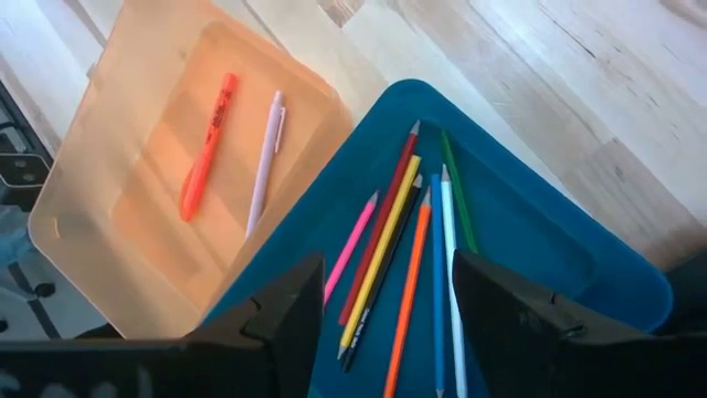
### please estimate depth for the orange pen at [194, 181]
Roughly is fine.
about 33 cm

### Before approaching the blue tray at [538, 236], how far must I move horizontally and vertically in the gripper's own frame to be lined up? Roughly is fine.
12 cm right; 5 cm down

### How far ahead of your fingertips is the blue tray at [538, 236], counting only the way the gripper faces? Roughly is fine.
about 13 cm

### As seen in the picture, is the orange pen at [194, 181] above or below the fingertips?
above

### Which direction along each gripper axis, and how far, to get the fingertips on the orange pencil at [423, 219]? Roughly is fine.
4 cm right; 5 cm down; 15 cm forward

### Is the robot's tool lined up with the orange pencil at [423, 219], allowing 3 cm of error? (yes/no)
no

